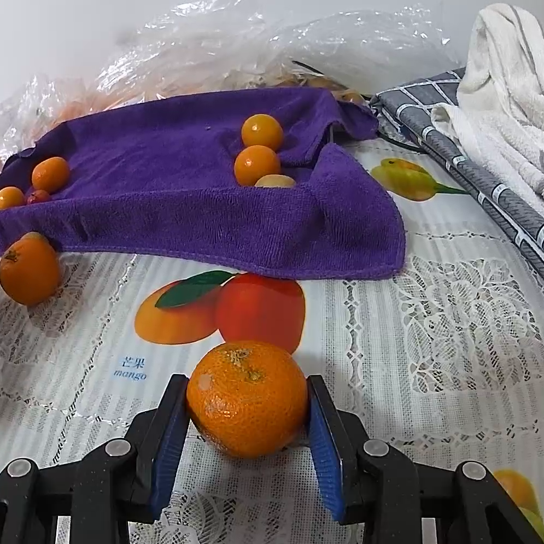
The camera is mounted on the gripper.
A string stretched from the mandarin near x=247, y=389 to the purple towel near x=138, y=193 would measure 13.1 cm.
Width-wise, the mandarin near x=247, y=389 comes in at 3.8 cm.
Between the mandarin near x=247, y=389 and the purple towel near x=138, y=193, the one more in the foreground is the mandarin.
